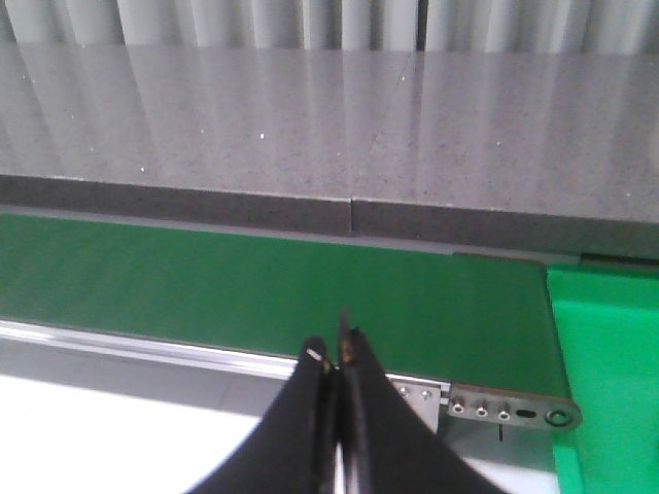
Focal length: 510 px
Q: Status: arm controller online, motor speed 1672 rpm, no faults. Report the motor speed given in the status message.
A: 1672 rpm
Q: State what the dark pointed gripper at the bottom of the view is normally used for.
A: Grasping and moving objects
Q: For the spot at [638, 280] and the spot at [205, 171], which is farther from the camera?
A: spot at [205, 171]
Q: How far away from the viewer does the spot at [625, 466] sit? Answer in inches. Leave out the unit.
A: 14
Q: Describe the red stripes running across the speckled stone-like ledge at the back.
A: The ledge has no red stripes; it is a speckled grey-brown.
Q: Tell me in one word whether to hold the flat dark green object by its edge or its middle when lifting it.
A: Edge
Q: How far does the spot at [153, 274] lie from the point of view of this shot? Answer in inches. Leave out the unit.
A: 18
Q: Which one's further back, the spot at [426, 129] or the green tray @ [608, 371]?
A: spot at [426, 129]
